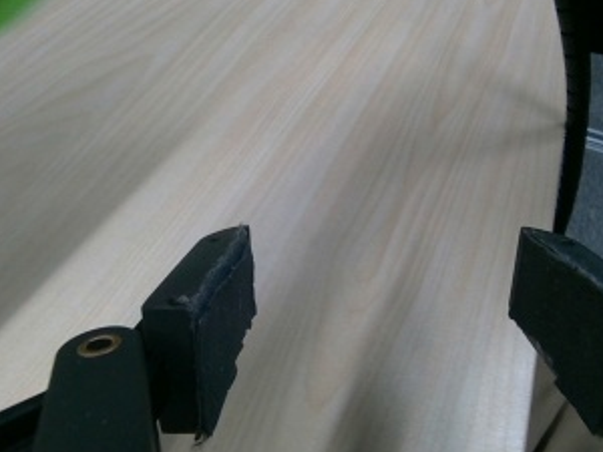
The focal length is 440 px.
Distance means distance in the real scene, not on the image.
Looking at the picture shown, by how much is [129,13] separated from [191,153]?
13.9 centimetres

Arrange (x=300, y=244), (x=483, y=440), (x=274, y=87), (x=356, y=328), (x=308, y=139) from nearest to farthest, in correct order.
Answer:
(x=483, y=440)
(x=356, y=328)
(x=300, y=244)
(x=308, y=139)
(x=274, y=87)

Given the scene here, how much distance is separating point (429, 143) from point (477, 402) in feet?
0.42

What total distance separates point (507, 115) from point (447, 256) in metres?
0.10

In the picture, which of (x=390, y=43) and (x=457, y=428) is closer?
(x=457, y=428)

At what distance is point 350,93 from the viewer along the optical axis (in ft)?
0.80

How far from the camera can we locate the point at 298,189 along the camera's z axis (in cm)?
20.3

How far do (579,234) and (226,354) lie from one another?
3.595ft

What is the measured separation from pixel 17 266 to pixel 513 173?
0.22 meters

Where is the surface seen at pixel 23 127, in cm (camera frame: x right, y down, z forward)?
(-13.7, -4.9, 23.1)

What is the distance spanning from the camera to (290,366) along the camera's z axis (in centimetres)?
15.6

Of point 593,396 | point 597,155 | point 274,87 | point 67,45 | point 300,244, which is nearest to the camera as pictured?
point 593,396

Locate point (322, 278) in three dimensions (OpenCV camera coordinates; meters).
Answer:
(0.009, 0.021, 0.176)

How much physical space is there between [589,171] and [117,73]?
3.870 ft

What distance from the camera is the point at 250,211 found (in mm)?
197

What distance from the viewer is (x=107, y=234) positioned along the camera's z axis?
19.1 cm

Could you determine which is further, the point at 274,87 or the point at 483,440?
the point at 274,87

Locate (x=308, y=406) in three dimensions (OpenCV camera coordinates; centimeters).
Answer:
(0.3, 6.1, 14.7)

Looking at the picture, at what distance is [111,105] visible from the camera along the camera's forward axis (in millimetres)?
240

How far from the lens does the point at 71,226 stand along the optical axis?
7.66 inches

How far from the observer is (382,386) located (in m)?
0.15

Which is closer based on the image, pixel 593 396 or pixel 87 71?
pixel 593 396

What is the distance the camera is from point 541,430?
7.48 inches
